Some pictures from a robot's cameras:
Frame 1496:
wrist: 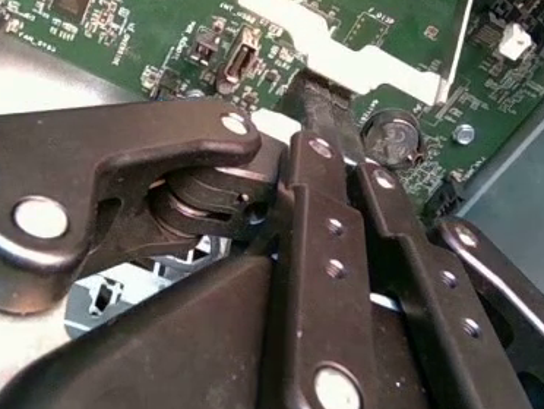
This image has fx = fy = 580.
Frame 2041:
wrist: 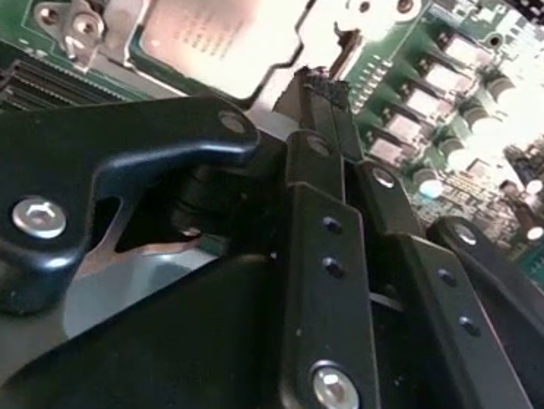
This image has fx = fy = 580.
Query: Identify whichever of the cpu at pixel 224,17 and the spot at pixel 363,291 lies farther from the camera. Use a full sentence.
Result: Given the cpu at pixel 224,17 and the spot at pixel 363,291, the farther one from the lens is the cpu at pixel 224,17.
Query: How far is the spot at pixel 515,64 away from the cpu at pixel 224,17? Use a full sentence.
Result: In the real scene, the spot at pixel 515,64 and the cpu at pixel 224,17 are separated by 0.095 metres, point to point.
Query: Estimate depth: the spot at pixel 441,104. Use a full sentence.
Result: The camera's distance to the spot at pixel 441,104 comes out to 0.191 metres.
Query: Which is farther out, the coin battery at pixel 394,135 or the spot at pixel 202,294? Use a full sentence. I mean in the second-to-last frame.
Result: Out of the coin battery at pixel 394,135 and the spot at pixel 202,294, the one further from the camera is the coin battery at pixel 394,135.
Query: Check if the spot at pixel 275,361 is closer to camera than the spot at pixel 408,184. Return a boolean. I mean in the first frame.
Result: True
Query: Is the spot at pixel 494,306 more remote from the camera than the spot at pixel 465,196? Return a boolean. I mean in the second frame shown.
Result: False
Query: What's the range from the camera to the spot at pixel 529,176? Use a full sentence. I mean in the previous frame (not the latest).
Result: The depth of the spot at pixel 529,176 is 0.205 metres.
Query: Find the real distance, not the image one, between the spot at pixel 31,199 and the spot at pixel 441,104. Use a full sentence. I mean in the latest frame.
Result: distance from the spot at pixel 31,199 to the spot at pixel 441,104 is roughly 0.150 metres
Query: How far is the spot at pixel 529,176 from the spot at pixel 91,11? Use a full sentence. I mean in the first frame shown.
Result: The Euclidean distance from the spot at pixel 529,176 to the spot at pixel 91,11 measures 0.163 metres.
